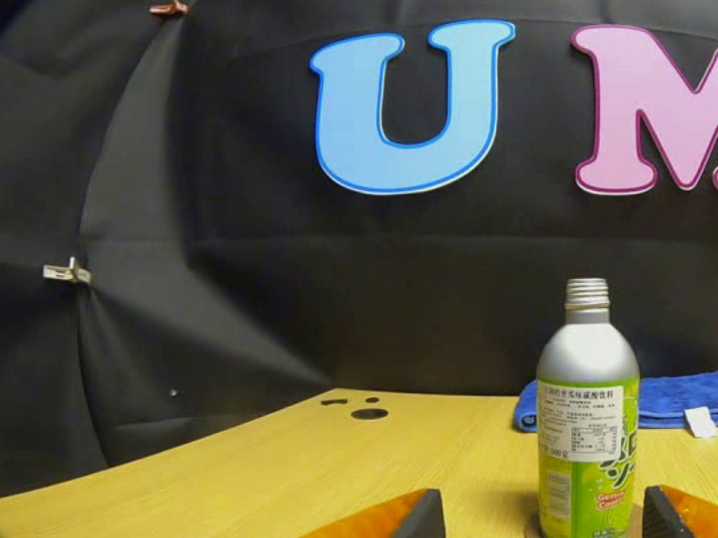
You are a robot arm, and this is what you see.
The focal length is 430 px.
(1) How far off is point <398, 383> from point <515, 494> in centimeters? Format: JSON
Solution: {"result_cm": 36.6}
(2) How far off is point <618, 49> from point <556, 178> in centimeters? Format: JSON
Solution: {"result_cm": 22.4}
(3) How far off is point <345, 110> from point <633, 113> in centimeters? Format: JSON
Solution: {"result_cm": 38.7}
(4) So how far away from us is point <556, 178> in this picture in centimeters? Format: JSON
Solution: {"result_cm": 46.9}
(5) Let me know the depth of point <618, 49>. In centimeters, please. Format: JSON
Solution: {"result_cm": 40.9}
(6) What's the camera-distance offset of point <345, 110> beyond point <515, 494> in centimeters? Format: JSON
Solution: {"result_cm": 31.0}
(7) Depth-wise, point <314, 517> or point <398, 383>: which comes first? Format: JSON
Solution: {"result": "point <314, 517>"}
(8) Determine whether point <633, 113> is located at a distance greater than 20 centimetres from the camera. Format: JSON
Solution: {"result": true}
